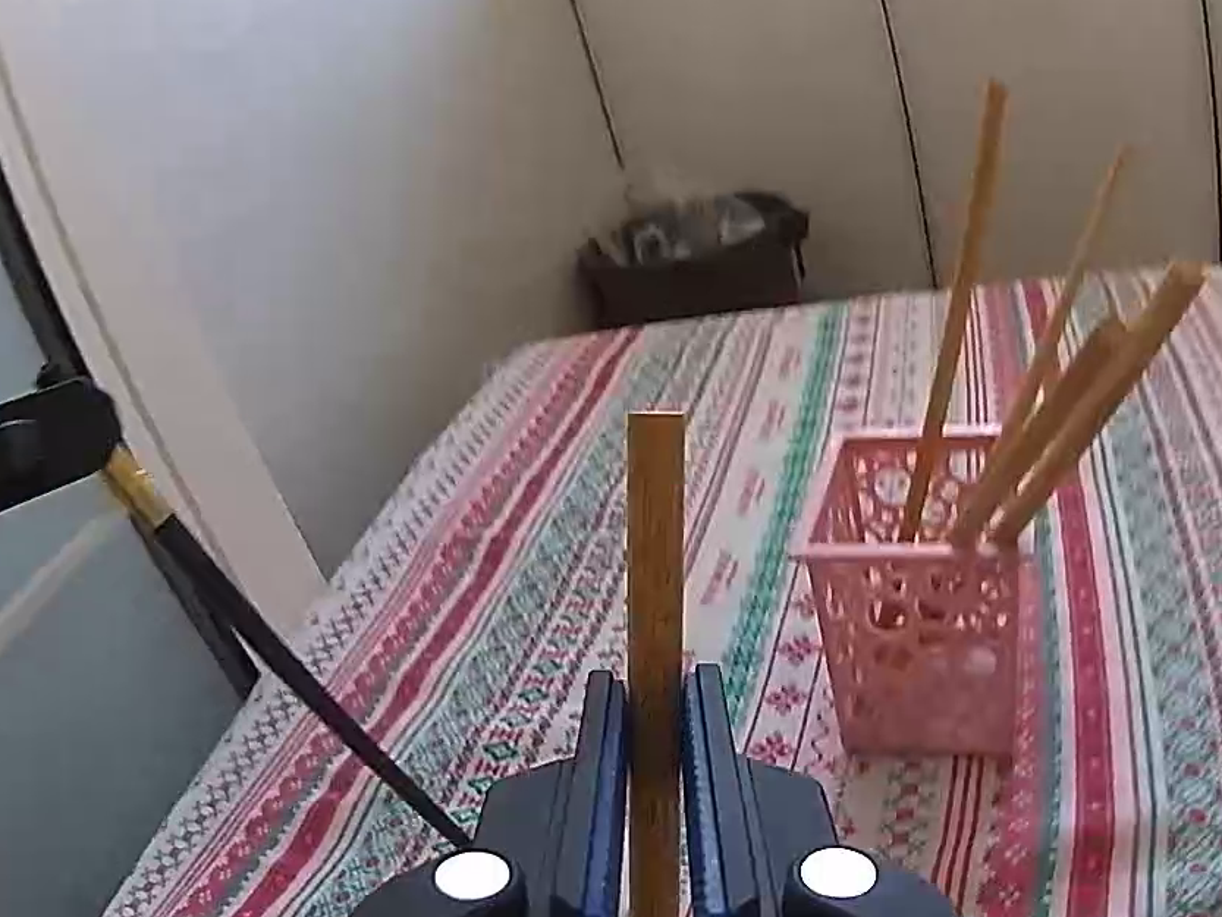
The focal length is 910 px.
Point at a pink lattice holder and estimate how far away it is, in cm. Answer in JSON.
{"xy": [919, 625], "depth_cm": 27.3}
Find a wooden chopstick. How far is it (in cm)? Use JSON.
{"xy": [919, 486], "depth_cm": 30.3}
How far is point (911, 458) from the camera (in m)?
0.32
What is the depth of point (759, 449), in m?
0.52
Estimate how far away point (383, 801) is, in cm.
35.6
